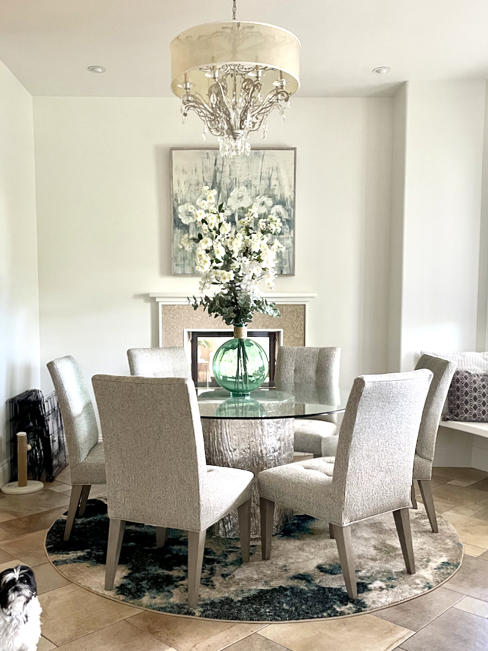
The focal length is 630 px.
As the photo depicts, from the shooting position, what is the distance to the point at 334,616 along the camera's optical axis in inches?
93.9

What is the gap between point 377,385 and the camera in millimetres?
2434

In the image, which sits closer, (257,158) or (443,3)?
(443,3)

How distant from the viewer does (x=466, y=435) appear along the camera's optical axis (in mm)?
4749

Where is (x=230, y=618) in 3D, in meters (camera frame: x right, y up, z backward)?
(-0.05, -1.13, -2.37)

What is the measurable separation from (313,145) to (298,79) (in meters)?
2.13

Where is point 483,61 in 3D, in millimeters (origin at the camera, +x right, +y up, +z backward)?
(1592, 1750, -4320)

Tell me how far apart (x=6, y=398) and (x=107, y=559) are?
1.99m

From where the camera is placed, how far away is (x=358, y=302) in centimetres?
510

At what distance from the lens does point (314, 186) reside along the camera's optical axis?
5.06 m

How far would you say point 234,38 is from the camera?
106 inches

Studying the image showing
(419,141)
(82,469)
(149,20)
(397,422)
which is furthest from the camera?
(419,141)

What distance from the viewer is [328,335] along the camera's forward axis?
5.09 m

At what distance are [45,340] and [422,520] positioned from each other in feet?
10.2

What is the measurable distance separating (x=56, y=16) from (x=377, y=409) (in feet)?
9.19

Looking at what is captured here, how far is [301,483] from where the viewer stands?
2633 millimetres

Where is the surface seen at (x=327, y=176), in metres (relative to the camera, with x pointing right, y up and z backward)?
(0.66, 1.18, -5.06)

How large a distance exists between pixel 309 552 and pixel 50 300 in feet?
9.77

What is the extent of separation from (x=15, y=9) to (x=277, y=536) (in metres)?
3.17

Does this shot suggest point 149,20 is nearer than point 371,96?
Yes

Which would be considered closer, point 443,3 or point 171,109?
point 443,3

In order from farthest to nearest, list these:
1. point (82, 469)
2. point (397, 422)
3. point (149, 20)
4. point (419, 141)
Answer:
1. point (419, 141)
2. point (149, 20)
3. point (82, 469)
4. point (397, 422)

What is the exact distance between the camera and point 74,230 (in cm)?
495
